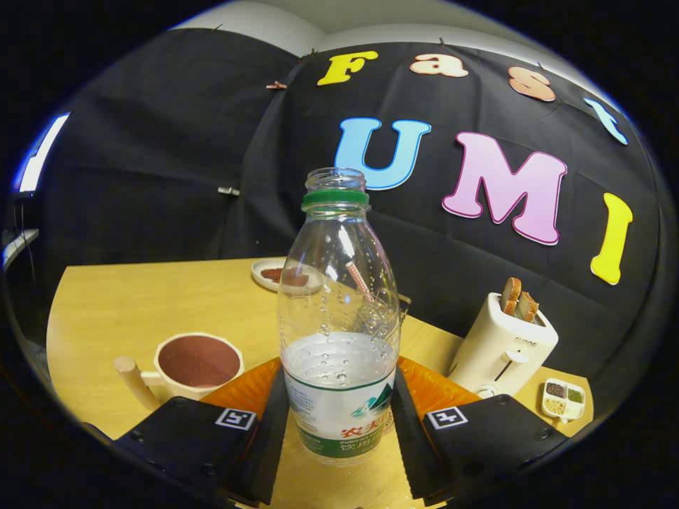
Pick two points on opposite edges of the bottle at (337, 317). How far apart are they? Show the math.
Physical span ≈ 5.4 cm
Edges: (278, 317), (400, 317)
Span in pixels = 400 - 278 = 122 px
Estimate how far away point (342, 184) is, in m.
0.10
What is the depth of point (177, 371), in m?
0.14
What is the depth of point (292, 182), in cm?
88.0
